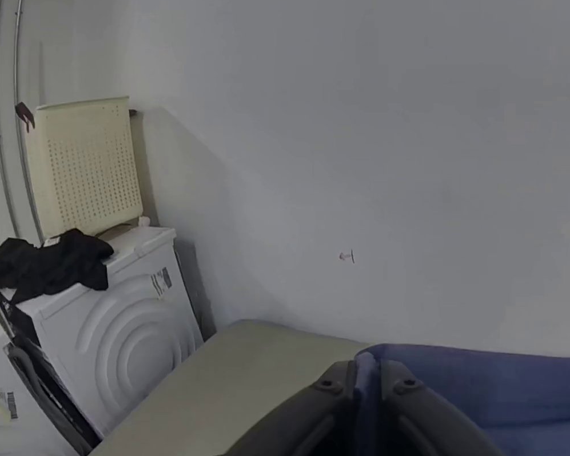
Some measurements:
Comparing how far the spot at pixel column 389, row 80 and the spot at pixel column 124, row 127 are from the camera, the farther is the spot at pixel column 124, row 127.
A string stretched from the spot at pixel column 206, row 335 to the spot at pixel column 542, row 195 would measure 1391 mm.
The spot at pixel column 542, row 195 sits 589 mm from the camera.
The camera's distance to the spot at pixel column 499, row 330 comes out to 743 mm.
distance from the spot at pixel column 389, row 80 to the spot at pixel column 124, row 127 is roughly 928 mm
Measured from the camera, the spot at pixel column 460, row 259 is 746 mm away.
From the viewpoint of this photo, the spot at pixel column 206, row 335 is 1419 mm away.
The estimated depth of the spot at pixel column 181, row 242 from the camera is 1277 mm.
